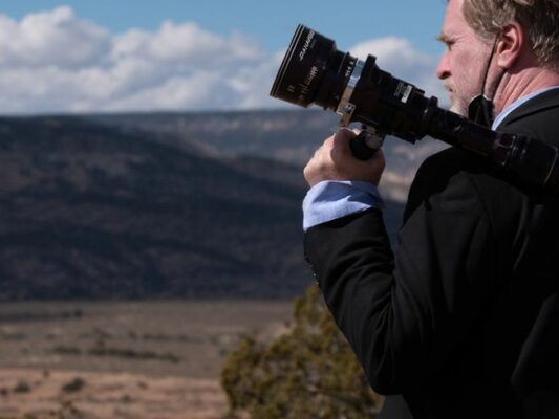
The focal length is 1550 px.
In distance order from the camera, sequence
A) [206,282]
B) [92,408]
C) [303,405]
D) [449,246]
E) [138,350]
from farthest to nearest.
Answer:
1. [206,282]
2. [138,350]
3. [92,408]
4. [303,405]
5. [449,246]

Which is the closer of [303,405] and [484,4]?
[484,4]

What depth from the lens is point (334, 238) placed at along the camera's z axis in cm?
265

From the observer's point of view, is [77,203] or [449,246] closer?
[449,246]

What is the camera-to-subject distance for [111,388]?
32.2 m

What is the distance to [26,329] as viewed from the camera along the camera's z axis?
48.5 meters

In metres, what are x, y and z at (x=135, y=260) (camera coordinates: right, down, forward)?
(-6.23, 2.21, 67.46)

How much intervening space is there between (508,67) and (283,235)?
7014 centimetres

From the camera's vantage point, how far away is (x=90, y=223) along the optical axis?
70440mm

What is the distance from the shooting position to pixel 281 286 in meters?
67.2

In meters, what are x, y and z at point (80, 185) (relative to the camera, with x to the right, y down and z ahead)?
(-9.49, -1.12, 74.24)

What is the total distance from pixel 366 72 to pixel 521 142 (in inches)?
12.9

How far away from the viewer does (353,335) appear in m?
2.54

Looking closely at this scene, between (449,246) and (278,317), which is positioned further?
(278,317)

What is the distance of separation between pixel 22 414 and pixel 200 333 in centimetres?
2324

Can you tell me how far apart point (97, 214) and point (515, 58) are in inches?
2722

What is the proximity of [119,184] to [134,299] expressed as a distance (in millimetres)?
13194

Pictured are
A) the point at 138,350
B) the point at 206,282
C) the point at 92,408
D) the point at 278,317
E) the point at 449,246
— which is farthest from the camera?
the point at 206,282

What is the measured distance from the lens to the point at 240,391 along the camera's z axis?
1264 cm

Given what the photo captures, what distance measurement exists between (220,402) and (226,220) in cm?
4489

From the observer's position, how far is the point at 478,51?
272cm

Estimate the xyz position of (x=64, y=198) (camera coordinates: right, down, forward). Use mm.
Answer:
(-9880, -507, 71688)

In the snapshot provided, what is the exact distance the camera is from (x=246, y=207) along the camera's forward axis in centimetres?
7633
